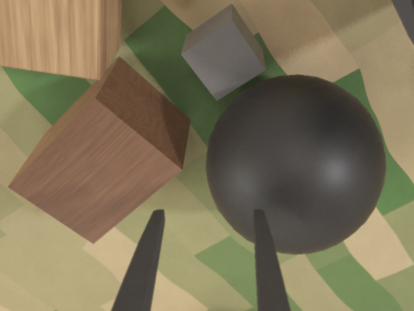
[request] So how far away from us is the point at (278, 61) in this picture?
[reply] about 0.187 meters
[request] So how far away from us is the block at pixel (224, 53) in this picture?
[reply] about 0.164 meters
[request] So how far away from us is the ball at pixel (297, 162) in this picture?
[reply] about 0.140 meters
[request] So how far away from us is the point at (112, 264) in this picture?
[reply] about 0.253 meters
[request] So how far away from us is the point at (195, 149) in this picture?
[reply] about 0.211 meters
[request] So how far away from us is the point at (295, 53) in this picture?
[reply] about 0.185 meters
